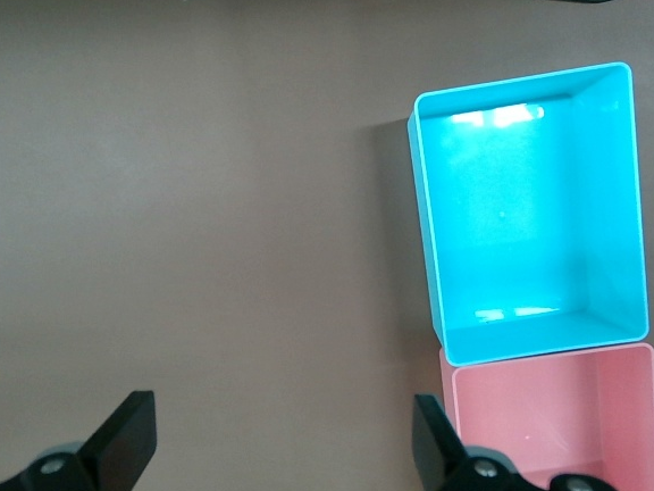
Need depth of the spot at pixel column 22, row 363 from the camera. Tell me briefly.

63.8 cm, roughly.

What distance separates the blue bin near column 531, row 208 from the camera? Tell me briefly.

It's 61.7 cm away.

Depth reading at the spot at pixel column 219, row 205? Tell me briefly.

About 61.4 cm from the camera.

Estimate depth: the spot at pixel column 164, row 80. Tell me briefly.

It's about 59.4 cm away.

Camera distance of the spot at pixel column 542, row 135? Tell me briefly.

Estimated at 60.5 cm.

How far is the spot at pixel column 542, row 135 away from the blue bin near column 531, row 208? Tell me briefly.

Approximately 10.0 cm.

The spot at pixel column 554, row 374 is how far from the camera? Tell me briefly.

The camera is 64.1 cm from the spot at pixel column 554, row 374.

